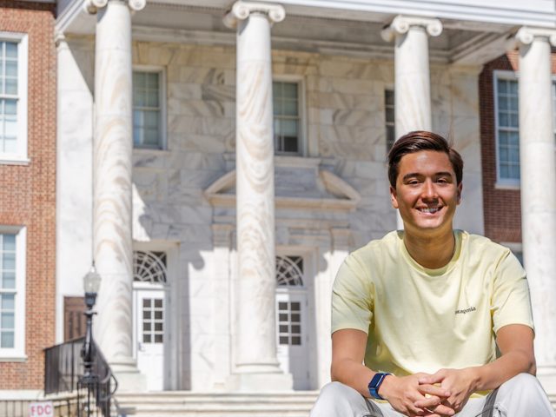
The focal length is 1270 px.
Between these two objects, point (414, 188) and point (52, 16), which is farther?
point (52, 16)

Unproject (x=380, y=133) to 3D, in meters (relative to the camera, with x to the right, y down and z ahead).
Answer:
(2.39, -1.74, 29.47)

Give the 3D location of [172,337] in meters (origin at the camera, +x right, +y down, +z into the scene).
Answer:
(-2.26, 2.76, 27.22)

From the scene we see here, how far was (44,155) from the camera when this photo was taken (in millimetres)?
26516

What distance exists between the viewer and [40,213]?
26.3 meters

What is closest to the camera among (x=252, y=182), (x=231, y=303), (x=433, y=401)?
(x=433, y=401)

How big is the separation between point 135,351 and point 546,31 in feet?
36.1

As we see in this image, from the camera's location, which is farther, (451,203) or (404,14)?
(404,14)

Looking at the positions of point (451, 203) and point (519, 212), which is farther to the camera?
point (519, 212)

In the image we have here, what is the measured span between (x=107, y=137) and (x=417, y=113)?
6.12m

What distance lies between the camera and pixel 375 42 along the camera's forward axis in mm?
29453

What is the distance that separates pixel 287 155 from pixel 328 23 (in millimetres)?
3101

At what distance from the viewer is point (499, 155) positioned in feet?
99.7

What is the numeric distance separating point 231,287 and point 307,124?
4151mm

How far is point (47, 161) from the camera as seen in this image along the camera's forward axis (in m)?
26.5

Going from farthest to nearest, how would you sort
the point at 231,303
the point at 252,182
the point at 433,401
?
1. the point at 231,303
2. the point at 252,182
3. the point at 433,401

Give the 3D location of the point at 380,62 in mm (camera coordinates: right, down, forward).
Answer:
(2379, -3391, 29625)

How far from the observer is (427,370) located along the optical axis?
3.83 meters

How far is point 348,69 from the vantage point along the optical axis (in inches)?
1154

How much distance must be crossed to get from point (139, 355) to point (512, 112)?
424 inches

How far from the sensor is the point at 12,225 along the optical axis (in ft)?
85.8

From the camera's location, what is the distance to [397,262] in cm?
393

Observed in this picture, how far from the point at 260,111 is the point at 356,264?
1975cm
